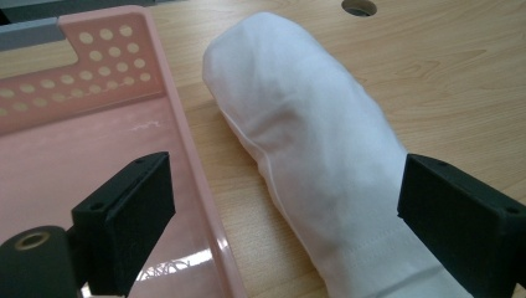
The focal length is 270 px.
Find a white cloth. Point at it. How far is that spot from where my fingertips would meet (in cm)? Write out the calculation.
Where the fingertips would meet: pixel (286, 167), depth ≈ 11.4 cm
White cloth: pixel (308, 122), depth ≈ 15.8 cm
Ahead = object depth - fingertip depth = 15.8 - 11.4 = 4.4 cm
Right of the fingertips ≈ 1.7 cm
Down from the fingertips ≈ -2.3 cm
Total distance = sqrt(ahead^2 + right^2 + down^2) = sqrt(4.4^2 + 1.7^2 + (-2.3)^2) = 5.2 cm
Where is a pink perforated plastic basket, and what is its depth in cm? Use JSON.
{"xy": [92, 114], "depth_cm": 25.3}
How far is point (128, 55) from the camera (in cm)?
23.1
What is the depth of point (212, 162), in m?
0.23
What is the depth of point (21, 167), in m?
0.22
